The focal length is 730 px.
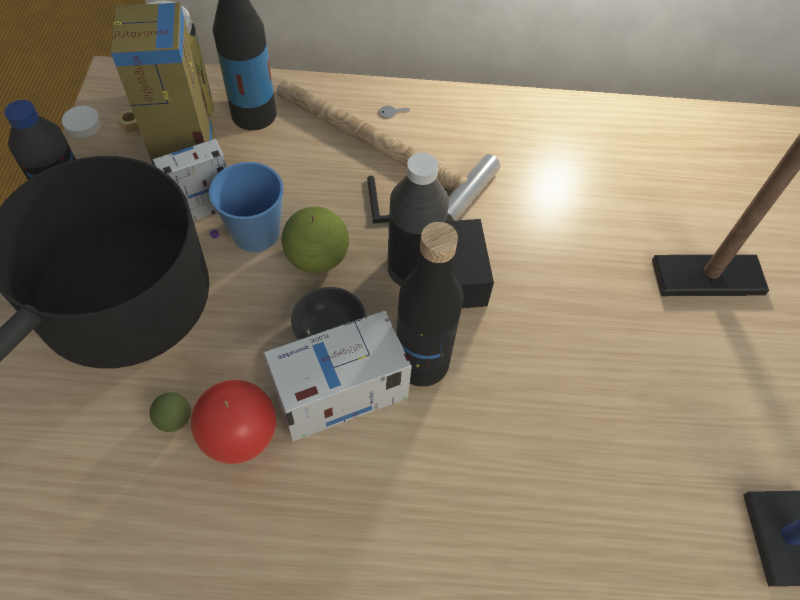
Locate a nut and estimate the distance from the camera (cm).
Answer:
(125, 118), 95.8 cm

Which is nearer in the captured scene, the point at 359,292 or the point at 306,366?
the point at 306,366

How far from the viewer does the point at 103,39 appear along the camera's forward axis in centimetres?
222.4

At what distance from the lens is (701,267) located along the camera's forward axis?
2.814 ft

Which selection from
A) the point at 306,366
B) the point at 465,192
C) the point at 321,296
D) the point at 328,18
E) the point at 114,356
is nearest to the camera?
the point at 306,366

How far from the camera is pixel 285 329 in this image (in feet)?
2.66

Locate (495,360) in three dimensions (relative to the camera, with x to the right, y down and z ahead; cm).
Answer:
(10.5, 6.6, 80.1)

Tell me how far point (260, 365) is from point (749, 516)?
0.52m

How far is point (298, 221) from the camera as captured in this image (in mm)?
805

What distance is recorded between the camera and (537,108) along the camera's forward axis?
3.294 ft

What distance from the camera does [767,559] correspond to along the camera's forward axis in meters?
0.69

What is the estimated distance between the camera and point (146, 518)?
70.0 centimetres

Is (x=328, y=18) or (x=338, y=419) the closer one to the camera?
(x=338, y=419)

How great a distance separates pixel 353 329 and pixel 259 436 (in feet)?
0.45

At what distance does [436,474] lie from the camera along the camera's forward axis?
0.73 meters

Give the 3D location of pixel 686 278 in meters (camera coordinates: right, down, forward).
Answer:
(0.333, -0.025, 0.849)

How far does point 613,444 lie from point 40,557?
1.861 feet

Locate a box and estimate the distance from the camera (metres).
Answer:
(160, 77), 0.783 metres

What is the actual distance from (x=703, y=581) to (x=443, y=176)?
0.53 meters
